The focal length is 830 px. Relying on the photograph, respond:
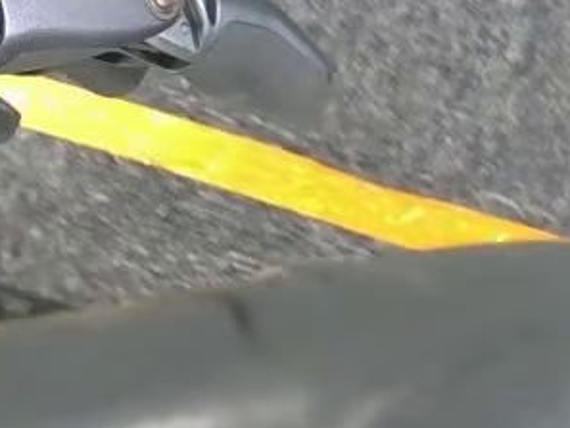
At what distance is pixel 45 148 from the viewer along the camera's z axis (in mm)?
428

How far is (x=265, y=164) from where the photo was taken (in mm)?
423

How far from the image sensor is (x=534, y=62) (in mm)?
408

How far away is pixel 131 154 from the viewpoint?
16.75 inches

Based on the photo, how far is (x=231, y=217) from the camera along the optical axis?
42.7cm

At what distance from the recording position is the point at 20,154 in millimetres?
429

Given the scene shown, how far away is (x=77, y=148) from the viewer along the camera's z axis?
1.399 ft

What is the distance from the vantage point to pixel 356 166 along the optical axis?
0.42m

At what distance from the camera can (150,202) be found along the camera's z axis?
1.406 feet
